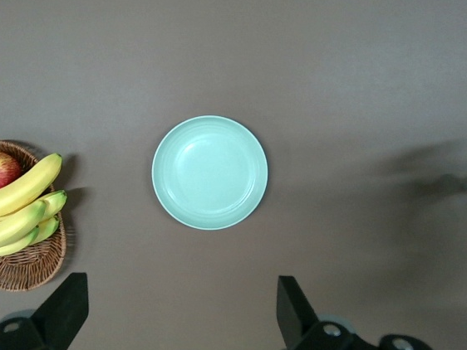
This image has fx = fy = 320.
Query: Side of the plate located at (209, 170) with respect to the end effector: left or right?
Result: right
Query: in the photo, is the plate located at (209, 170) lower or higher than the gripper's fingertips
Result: higher
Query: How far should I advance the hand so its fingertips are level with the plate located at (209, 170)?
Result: 16.1 in
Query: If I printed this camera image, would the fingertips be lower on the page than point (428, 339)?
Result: no
